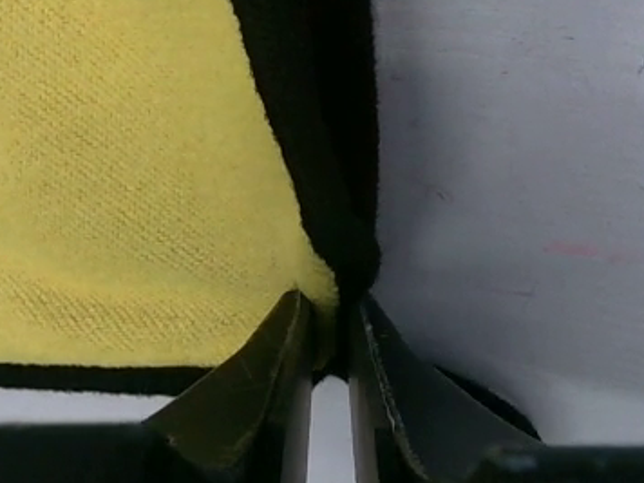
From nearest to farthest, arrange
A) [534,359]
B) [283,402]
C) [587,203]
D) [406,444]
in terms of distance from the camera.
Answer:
[406,444] → [283,402] → [587,203] → [534,359]

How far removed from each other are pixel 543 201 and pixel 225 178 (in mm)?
61

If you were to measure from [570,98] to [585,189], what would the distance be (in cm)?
1.7

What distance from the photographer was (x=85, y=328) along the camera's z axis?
6.88 inches

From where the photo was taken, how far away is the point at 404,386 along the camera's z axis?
9.3cm

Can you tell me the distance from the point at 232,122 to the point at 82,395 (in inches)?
4.21

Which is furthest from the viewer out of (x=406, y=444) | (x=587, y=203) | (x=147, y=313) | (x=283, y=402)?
(x=147, y=313)

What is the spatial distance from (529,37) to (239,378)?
0.069 m

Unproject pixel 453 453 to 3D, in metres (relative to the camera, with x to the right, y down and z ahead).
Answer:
(0.013, 0.021, 0.071)

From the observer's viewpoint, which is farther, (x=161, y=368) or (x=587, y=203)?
(x=161, y=368)

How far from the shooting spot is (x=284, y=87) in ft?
0.365

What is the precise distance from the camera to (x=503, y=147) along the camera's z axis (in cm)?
12.3

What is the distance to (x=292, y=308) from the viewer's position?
0.130m

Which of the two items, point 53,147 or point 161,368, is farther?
point 161,368

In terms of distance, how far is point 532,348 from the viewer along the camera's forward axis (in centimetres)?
14.4

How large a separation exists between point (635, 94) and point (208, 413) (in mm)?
81

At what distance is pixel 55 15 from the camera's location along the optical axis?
13.2 cm

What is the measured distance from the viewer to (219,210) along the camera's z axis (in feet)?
0.475

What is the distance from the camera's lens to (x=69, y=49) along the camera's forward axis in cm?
13.5

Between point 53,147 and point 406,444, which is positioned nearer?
point 406,444

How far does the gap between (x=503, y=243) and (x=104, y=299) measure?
0.093 metres

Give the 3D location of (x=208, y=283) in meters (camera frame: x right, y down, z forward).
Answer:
(-0.025, 0.009, 0.156)

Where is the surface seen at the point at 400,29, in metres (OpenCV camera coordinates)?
(0.013, -0.035, 0.117)
